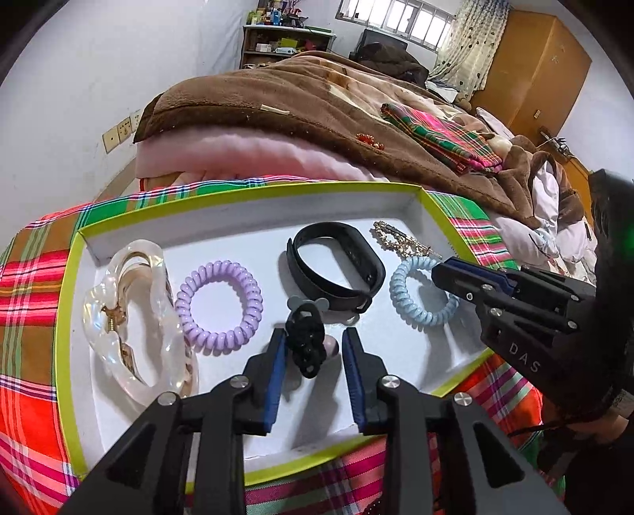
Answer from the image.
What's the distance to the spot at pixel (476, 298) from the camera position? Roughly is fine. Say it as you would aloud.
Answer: Twelve centimetres
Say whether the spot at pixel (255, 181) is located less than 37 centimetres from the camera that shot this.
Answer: Yes
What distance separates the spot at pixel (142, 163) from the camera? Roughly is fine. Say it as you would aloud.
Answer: Twenty-nine centimetres
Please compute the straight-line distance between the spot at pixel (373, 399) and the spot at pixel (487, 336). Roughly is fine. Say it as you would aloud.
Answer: Seven centimetres
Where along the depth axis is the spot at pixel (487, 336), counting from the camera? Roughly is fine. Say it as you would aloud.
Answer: Ten centimetres
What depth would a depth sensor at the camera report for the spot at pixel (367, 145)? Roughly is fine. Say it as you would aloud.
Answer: Thirty-three centimetres
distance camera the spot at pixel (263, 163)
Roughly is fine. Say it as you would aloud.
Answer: Twenty-eight centimetres
